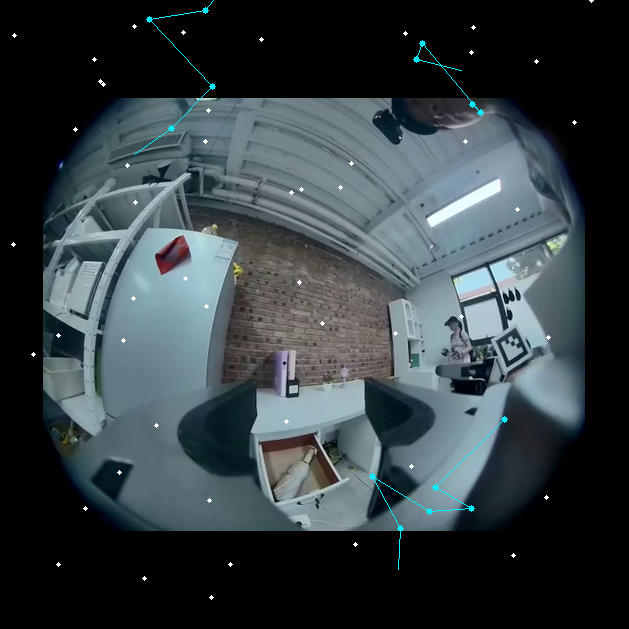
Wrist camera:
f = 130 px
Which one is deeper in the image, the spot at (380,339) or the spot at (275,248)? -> The spot at (380,339)
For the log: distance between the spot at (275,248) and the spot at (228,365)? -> 1.28 meters
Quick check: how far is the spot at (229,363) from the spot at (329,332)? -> 1.02 meters
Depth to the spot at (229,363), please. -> 0.88 meters
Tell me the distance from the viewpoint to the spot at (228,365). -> 0.87 meters
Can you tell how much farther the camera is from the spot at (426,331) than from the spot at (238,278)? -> 1.26 meters
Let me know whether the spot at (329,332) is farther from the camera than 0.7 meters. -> Yes
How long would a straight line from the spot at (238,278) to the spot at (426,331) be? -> 3.54 meters
